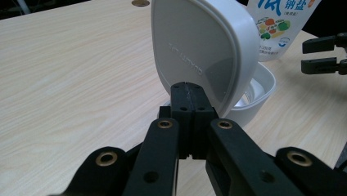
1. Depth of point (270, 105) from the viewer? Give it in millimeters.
276 mm
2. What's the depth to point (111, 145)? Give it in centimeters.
21.7 cm
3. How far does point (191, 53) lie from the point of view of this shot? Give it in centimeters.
10.7 cm
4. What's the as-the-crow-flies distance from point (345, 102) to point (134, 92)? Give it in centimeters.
34.8 cm
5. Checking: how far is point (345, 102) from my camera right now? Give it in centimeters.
29.3 cm
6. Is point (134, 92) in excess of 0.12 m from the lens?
Yep
